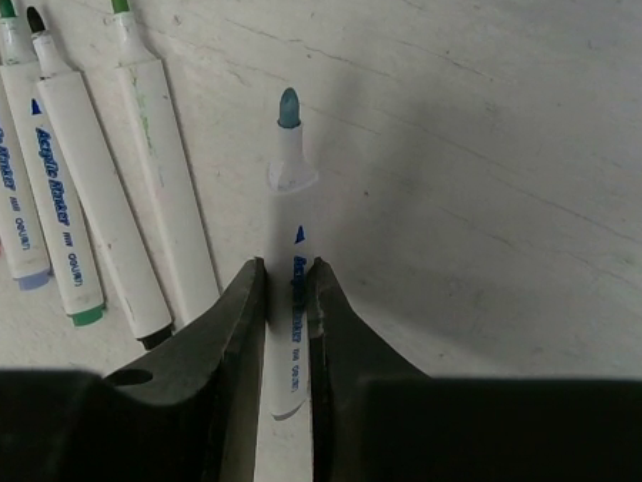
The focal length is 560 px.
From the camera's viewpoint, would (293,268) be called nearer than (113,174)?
Yes

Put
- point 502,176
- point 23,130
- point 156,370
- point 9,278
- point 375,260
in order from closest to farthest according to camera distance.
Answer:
point 156,370 < point 502,176 < point 375,260 < point 23,130 < point 9,278

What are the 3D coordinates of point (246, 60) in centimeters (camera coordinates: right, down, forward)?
(-1.9, -4.6, 14.0)

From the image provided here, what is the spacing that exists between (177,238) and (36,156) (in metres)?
0.06

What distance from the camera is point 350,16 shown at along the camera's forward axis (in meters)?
0.12

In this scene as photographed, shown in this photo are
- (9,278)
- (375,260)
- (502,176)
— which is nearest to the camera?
(502,176)

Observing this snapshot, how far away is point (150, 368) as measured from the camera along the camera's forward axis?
0.08m

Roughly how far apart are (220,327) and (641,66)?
9.4cm

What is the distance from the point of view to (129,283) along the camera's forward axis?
180 mm

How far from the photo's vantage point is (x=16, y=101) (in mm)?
166

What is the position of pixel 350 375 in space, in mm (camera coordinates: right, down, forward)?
(4, 18, 77)

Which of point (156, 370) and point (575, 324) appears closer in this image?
point (156, 370)

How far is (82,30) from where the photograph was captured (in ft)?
0.52

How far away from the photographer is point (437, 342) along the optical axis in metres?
0.15

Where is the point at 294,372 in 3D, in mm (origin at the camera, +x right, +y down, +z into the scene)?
(-8, 38, 162)

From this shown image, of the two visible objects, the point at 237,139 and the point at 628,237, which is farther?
the point at 237,139

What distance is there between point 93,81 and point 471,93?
111 mm

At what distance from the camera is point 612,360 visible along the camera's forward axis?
13.5cm

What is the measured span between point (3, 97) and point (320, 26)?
114 mm

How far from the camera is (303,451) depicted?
194mm

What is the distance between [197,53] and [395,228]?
7.0cm

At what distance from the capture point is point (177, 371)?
78mm

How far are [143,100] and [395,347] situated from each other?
0.319 ft
